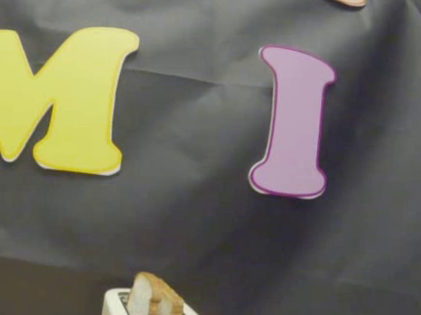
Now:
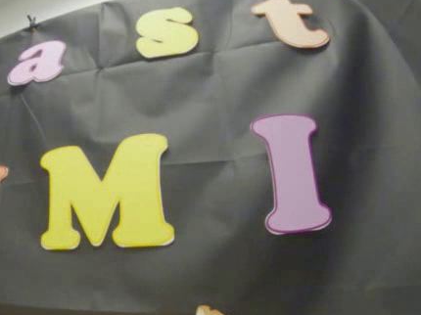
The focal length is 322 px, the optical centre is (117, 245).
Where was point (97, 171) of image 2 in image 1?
[31, 63]
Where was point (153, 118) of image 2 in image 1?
[126, 14]
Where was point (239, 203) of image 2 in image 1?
[219, 140]
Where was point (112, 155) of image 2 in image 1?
[57, 45]
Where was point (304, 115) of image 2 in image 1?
[323, 61]
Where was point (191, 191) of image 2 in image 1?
[156, 110]
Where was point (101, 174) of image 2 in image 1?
[36, 67]
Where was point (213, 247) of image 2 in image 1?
[172, 190]
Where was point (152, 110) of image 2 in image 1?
[128, 5]
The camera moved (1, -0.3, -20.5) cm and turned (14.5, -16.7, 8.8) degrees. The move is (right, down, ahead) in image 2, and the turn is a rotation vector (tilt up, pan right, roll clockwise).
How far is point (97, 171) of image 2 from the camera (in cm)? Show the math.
Match in image 1: (31, 63)
Lens distortion: too large to triangulate
Depth ~ 77.6 cm
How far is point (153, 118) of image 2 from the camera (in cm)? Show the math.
Match in image 1: (126, 14)
Lens distortion: too large to triangulate
Depth ~ 74.3 cm
